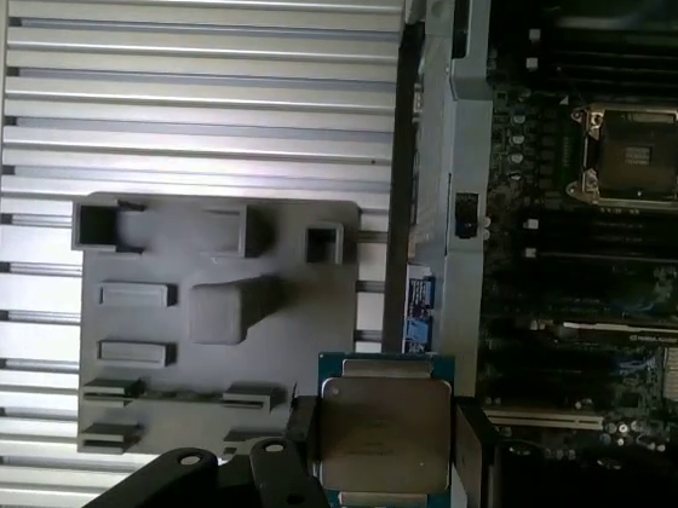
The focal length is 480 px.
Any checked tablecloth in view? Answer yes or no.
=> No.
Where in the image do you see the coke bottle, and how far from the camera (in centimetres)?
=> This photo doesn't show any coke bottle.
